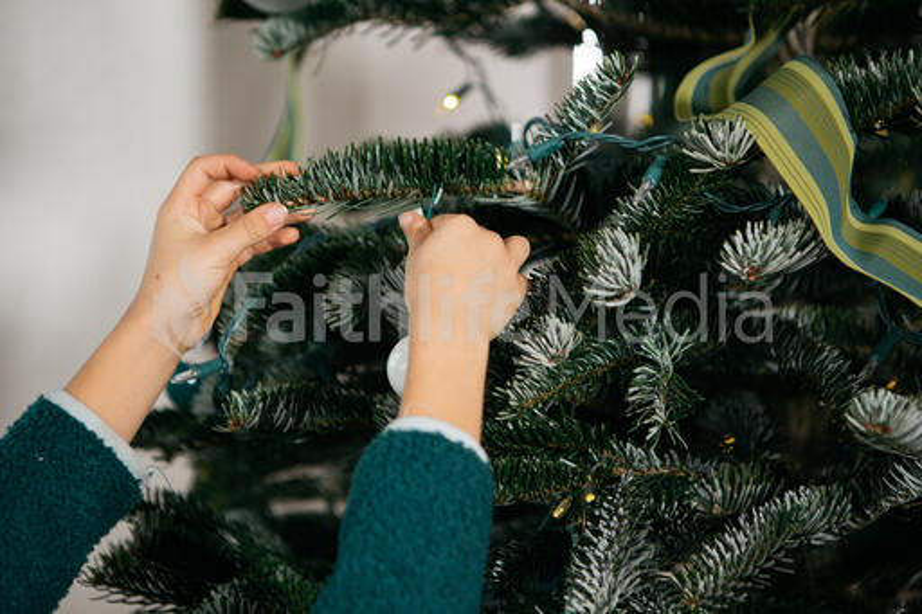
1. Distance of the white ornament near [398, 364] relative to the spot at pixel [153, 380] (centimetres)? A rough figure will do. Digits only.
21
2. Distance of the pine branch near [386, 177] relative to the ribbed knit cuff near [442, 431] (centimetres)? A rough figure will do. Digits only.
19
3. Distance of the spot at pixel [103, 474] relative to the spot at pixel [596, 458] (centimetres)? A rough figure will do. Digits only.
37
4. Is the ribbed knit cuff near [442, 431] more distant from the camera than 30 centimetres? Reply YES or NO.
YES
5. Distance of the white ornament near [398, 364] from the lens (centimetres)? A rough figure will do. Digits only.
60
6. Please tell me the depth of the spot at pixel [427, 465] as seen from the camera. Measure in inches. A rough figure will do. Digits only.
20
